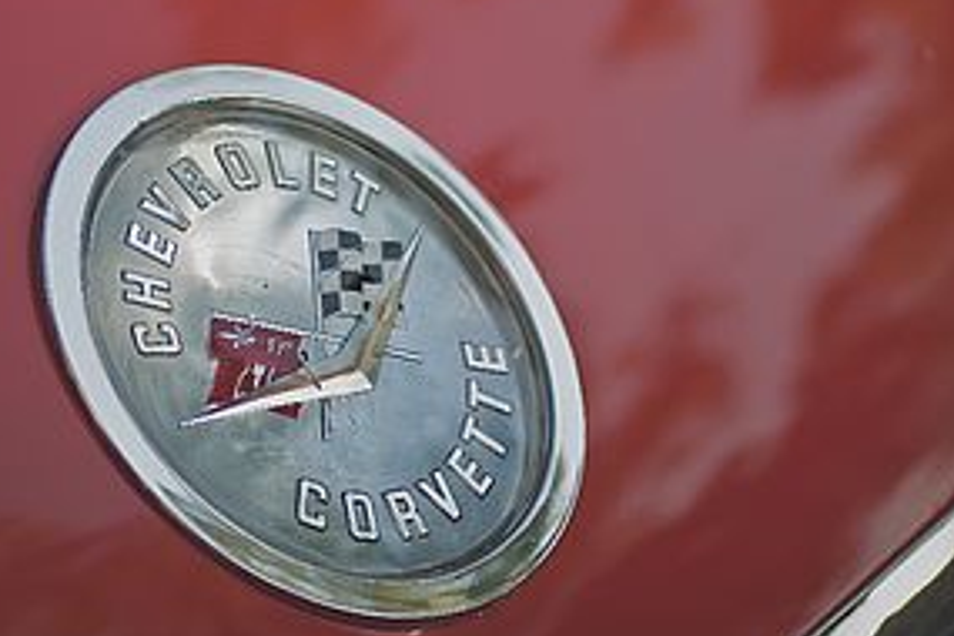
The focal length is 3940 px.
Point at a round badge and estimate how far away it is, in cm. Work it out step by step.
Location: (312, 343)
Opposite edges: (98, 108), (527, 570)
Apparent size = √((527 − 98)² + (570 − 108)²) = 630 px
True size ≈ 10.3 cm
Depth = focal length × true size / apparent size = 3940 × 10.3 / 630 = 64.4 cm
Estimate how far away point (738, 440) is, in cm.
65.8
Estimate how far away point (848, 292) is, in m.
0.675
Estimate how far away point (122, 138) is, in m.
0.647
